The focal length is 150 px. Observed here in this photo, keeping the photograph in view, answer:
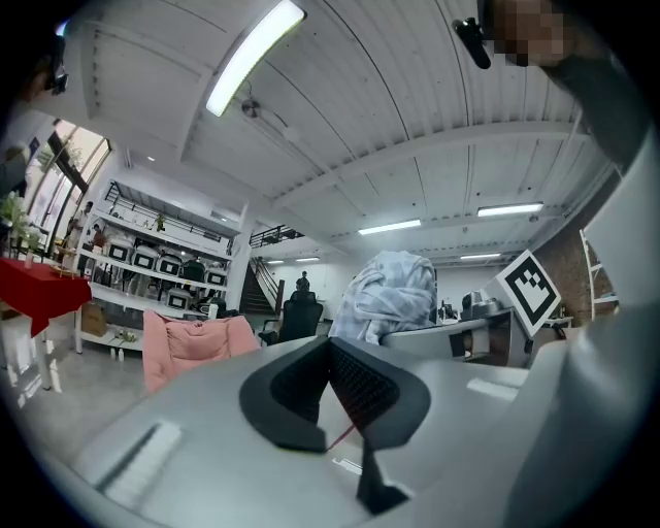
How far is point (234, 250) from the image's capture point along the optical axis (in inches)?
94.33

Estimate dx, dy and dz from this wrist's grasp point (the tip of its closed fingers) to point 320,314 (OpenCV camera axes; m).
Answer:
(-0.144, 0.639, 1.926)

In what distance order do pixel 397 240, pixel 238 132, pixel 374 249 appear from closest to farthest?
1. pixel 238 132
2. pixel 397 240
3. pixel 374 249

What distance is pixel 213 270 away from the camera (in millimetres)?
1963

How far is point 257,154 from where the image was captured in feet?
6.447

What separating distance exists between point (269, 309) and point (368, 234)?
14.384ft

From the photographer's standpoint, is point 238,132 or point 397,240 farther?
point 397,240

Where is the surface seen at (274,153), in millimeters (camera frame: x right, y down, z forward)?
(-821, -1626, 1958)

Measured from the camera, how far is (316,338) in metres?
0.103

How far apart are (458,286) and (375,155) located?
16.444 ft

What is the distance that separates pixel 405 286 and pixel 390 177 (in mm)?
2636

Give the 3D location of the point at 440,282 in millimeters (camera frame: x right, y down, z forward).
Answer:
(3852, 675, 4755)

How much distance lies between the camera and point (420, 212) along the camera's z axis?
297.9 centimetres

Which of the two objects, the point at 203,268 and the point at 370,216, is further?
the point at 370,216

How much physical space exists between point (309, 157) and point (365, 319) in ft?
7.988

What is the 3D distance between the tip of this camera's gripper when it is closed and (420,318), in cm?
9.6

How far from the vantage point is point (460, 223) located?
2789mm

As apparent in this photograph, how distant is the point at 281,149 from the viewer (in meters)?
1.860

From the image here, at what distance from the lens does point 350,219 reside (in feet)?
12.030

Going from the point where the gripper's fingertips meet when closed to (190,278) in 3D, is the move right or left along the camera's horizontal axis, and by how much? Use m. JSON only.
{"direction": "left", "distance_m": 1.849}

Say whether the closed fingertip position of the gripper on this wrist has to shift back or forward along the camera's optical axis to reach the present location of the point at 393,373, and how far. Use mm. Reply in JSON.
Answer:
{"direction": "back", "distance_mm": 51}

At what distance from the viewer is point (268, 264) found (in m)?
6.242

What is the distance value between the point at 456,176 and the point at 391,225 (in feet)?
4.685

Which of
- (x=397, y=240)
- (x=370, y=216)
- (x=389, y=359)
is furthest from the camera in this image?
(x=397, y=240)

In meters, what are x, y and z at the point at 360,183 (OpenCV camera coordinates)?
(0.511, -1.357, 2.454)

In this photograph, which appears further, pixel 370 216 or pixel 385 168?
pixel 370 216

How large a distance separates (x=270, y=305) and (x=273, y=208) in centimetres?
384.1
